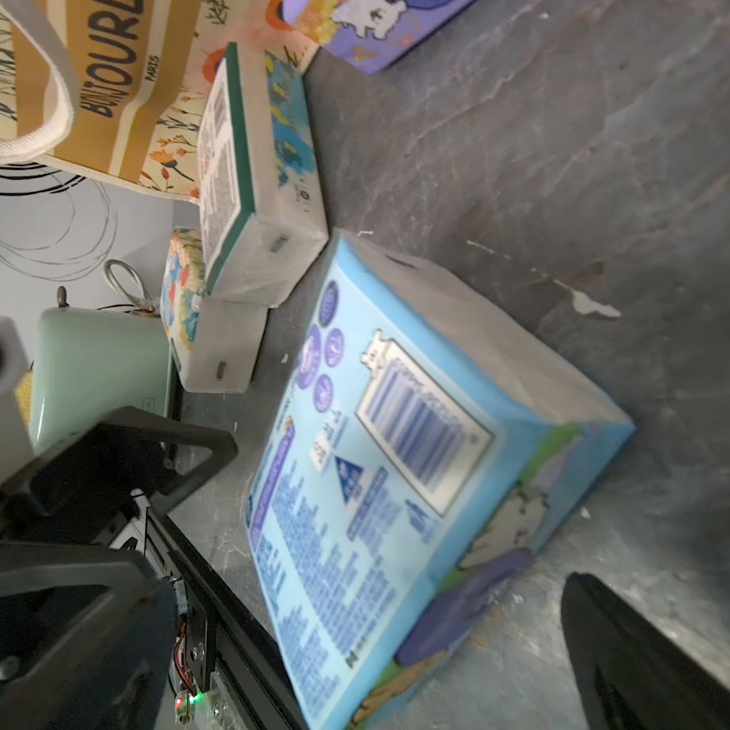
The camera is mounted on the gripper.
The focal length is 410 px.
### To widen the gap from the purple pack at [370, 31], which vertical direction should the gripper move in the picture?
down

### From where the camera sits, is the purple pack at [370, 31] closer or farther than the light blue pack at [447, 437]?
farther

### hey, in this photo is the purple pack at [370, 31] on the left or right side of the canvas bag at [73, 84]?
right

